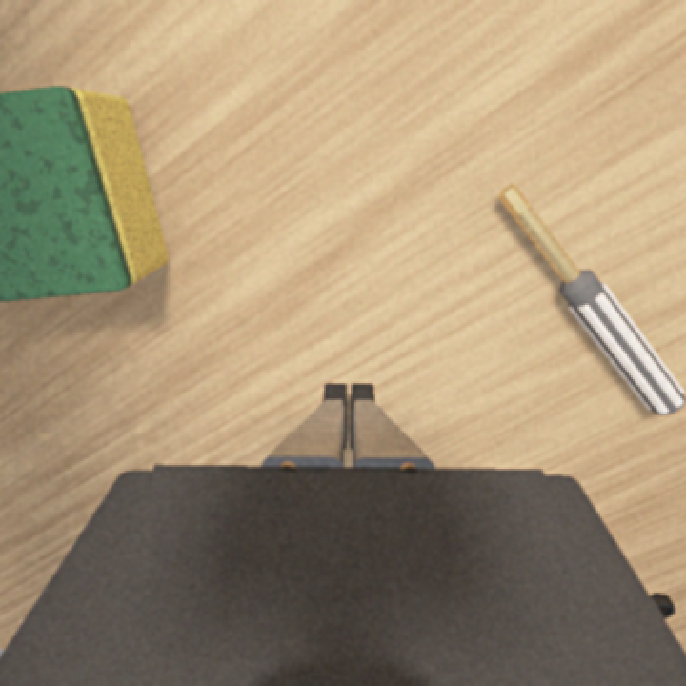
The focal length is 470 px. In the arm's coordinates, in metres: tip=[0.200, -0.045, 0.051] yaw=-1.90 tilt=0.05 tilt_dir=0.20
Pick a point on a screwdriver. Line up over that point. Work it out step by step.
Screwdriver: pixel (601, 315)
Where the gripper would land: (350, 366)
Gap right in the picture ≈ 0.097 m
Gap up in the picture ≈ 0.032 m
Picture right, in the arm's axes = (cos(yaw), sin(yaw)) = (cos(-1.90), sin(-1.90)) = (-0.323, -0.946)
Picture up, in the arm's axes = (-sin(yaw), cos(yaw)) = (0.946, -0.323)
Move = gap right × picture right + gap up × picture up = 0.097 × (-0.323, -0.946) + 0.032 × (0.946, -0.323) = (-0.001, -0.102) m
Target = tip + move = (0.200, -0.045) + (-0.001, -0.102) = (0.199, -0.147) m
Distance to move = √((-0.001)² + (-0.102)²) = 0.102 m
Lined up already (within 0.02 m)? 0.102 ≥ 0.02, so no
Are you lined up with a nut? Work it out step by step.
Nut: pixel (664, 605)
Where the gripper would land: (350, 366)
Gap right in the picture ≈ 0.173 m
Gap up in the picture ≈ -0.138 m
Picture right, in the arm's axes = (cos(yaw), sin(yaw)) = (cos(-1.90), sin(-1.90)) = (-0.323, -0.946)
Picture up, in the arm's axes = (-sin(yaw), cos(yaw)) = (0.946, -0.323)
Move = gap right × picture right + gap up × picture up = 0.173 × (-0.323, -0.946) + (-0.138) × (0.946, -0.323) = (-0.186, -0.119) m
Target = tip + move = (0.200, -0.045) + (-0.186, -0.119) = (0.014, -0.164) m
Distance to move = √((-0.186)² + (-0.119)²) = 0.221 m
Lined up (within 0.02 m)? 0.221 ≥ 0.02, so no
